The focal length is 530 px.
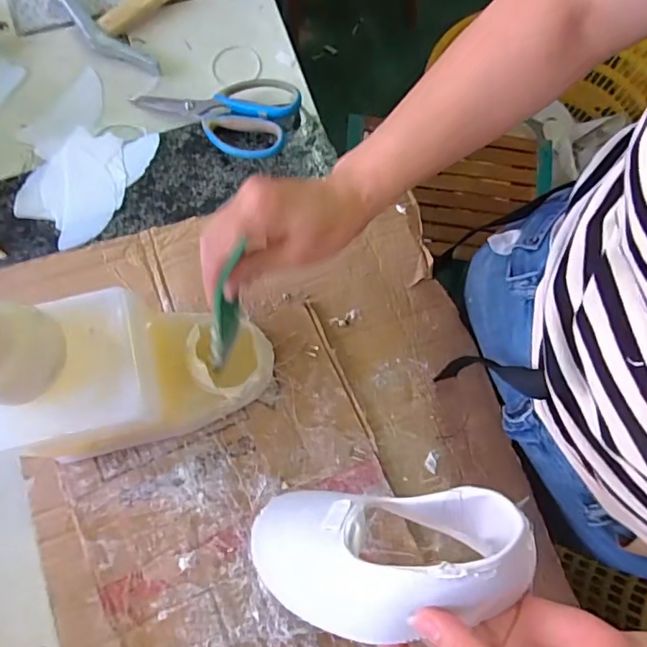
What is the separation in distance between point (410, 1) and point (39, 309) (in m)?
1.41

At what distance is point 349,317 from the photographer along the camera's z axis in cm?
52.3

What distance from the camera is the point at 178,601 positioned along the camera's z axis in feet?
1.45

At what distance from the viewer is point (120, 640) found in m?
0.44

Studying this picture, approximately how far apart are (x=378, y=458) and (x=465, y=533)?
144mm

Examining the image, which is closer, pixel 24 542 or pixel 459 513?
pixel 459 513

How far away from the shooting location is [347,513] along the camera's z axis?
337 millimetres

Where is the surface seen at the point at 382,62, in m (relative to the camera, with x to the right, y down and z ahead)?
(0.168, -0.734, 1.506)

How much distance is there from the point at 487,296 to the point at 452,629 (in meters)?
0.30

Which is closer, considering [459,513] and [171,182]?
[459,513]

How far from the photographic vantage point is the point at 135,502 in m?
0.46

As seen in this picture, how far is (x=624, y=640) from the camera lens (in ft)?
0.91

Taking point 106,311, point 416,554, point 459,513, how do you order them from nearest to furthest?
point 459,513 → point 106,311 → point 416,554

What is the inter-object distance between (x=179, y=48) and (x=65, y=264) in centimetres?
28.1

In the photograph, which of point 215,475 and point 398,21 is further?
point 398,21

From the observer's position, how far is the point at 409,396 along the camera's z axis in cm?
50.9

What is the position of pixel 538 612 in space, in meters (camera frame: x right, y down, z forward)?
(0.125, 0.168, 0.302)

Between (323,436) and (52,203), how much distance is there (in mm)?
357

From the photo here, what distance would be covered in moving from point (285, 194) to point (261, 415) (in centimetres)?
21.8

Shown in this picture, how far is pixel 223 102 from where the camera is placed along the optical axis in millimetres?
570

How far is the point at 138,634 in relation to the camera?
0.44 metres

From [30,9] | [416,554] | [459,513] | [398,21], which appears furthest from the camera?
[398,21]

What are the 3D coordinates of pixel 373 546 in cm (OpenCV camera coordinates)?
(4.5, 19.9, 46.4)
